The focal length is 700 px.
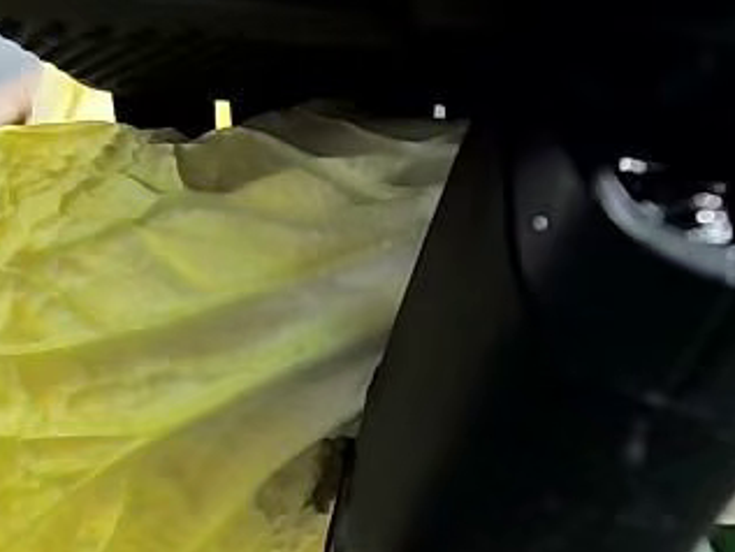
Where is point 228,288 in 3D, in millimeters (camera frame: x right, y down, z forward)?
(-18, 2, 90)

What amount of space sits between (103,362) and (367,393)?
0.116 feet

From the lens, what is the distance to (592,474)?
64mm

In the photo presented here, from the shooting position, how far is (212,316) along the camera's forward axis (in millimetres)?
91

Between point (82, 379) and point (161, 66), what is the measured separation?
4.3 cm

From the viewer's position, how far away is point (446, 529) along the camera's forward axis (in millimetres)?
73

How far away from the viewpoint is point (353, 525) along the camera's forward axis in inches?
3.43

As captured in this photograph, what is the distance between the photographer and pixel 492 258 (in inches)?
2.46

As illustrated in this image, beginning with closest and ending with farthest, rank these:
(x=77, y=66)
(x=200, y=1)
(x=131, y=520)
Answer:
1. (x=200, y=1)
2. (x=77, y=66)
3. (x=131, y=520)

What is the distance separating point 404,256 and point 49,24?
0.045 meters

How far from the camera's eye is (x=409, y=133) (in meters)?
0.088

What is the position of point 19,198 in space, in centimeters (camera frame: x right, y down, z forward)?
(-4.8, -1.1, 9.7)

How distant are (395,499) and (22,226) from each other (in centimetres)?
6.2

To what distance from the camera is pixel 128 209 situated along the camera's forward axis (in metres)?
0.093

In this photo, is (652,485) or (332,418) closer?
(652,485)

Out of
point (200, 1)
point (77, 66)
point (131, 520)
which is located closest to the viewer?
point (200, 1)

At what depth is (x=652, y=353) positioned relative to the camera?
0.056m

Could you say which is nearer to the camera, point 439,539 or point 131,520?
point 439,539

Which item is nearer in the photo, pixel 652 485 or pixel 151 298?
pixel 652 485

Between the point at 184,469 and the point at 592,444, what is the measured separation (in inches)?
2.24

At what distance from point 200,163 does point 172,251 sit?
12mm

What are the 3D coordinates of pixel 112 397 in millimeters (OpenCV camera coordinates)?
(-34, 16, 93)

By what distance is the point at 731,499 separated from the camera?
0.067 meters
